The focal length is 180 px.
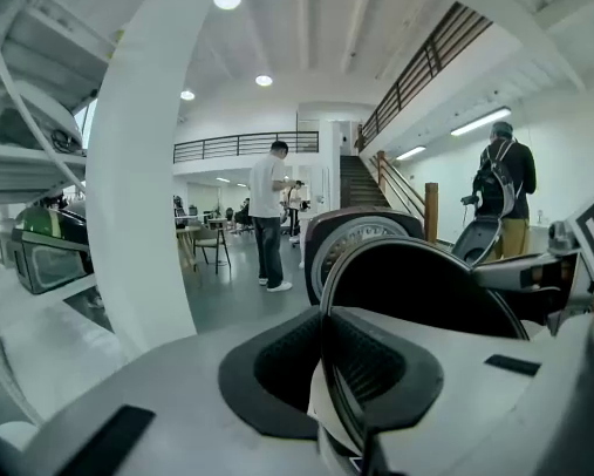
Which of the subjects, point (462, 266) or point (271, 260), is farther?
point (271, 260)

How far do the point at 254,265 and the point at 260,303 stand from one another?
1115mm

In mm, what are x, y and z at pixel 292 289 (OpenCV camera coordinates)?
(-64, 627, 2151)

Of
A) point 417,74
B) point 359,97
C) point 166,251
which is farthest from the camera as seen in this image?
point 359,97

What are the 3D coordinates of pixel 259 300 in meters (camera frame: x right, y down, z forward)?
(-0.423, 0.697, 1.933)

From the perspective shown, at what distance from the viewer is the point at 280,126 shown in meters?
5.249

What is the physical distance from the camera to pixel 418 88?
198.1 cm

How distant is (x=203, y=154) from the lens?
5490 millimetres

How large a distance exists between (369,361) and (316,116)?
6.586 metres

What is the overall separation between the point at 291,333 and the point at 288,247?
3.727m

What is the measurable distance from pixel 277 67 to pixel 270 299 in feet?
20.571

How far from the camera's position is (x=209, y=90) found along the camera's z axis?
15.203 ft

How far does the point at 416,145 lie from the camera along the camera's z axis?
129.91 inches

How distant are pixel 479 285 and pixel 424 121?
11.439ft

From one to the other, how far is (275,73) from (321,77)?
151.0 cm

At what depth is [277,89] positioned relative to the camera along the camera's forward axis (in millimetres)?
4672

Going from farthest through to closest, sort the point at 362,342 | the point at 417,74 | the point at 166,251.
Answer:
the point at 417,74 > the point at 166,251 > the point at 362,342

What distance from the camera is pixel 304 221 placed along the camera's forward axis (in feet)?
8.430

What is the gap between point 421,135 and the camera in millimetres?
2806

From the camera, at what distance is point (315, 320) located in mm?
96

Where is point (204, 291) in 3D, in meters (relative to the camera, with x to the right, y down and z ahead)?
(-1.173, 0.679, 2.123)

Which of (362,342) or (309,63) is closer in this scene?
(362,342)

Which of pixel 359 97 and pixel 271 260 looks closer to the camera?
pixel 271 260
